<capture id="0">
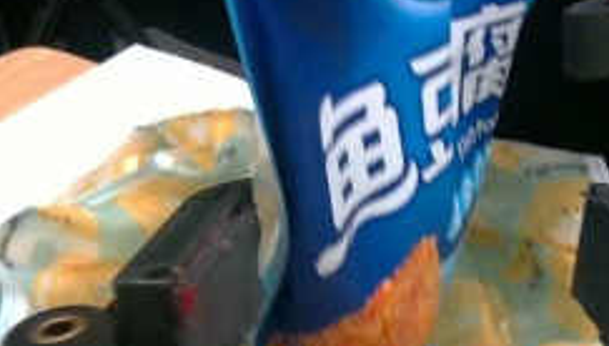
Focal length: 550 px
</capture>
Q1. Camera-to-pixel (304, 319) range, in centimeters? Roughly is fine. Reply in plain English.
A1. It's 12 centimetres away.

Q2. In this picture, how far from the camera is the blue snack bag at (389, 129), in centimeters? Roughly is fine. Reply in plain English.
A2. About 13 centimetres.

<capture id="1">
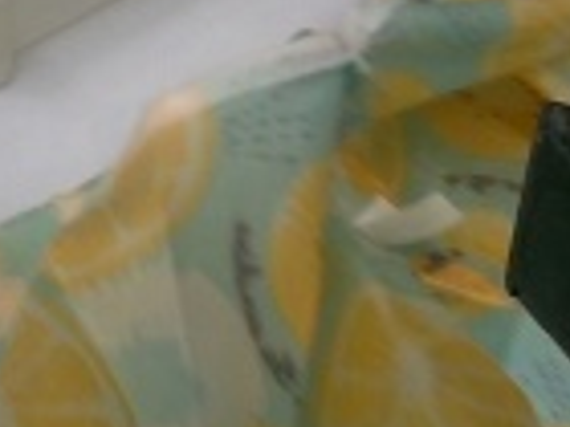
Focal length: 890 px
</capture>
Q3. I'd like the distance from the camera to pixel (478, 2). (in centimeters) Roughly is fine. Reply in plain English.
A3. 20 centimetres or so.

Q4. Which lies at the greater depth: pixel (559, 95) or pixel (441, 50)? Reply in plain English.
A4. Pixel (559, 95) is further.

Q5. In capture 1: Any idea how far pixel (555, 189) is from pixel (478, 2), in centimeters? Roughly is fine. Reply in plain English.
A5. Around 12 centimetres.

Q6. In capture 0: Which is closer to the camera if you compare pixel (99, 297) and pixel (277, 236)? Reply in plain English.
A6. Pretty sure it's pixel (277, 236).

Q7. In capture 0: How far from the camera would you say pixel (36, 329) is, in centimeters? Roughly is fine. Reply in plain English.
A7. Pixel (36, 329) sits about 7 centimetres away.

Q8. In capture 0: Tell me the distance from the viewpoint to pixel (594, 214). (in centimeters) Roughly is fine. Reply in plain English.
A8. It's about 9 centimetres away.

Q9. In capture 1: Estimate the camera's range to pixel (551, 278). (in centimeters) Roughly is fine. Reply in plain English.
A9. 10 centimetres or so.

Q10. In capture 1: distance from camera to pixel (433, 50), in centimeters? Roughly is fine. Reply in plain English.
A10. Depth: 20 centimetres.

